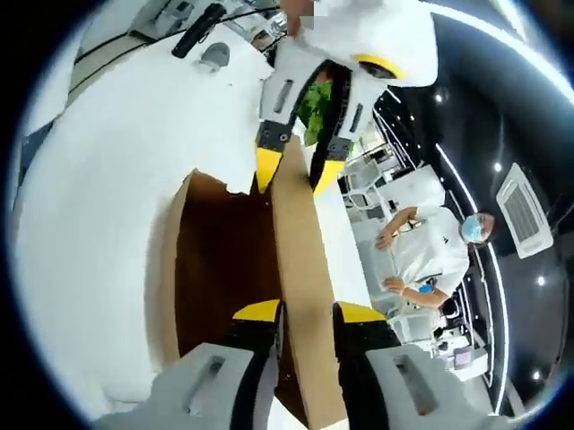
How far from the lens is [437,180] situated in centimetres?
392.4

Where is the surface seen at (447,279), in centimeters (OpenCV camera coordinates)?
(85.3, 35.5, 79.5)

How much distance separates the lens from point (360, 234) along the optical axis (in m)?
1.084

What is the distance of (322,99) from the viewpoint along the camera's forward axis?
53.9 cm

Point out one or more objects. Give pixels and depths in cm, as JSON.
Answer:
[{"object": "green plant", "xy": [314, 98], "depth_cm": 52.1}, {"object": "lid", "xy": [300, 251], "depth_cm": 13.1}]

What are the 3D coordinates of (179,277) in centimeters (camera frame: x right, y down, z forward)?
(-19.3, 9.6, 25.5)

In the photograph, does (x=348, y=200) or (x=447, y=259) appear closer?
(x=447, y=259)

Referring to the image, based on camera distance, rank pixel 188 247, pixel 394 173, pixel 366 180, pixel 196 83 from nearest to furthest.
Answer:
pixel 188 247, pixel 196 83, pixel 366 180, pixel 394 173

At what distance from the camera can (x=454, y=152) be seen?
2.730 m

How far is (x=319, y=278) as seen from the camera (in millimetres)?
125

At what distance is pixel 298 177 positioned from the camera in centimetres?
16.9

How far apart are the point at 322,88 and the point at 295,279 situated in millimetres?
625

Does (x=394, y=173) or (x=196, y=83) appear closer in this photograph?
(x=196, y=83)

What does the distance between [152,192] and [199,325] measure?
0.757 ft

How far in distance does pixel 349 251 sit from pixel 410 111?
4.832 meters

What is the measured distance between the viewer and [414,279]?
917 millimetres

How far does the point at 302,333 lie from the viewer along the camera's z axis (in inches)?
3.84

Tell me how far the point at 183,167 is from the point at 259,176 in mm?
274
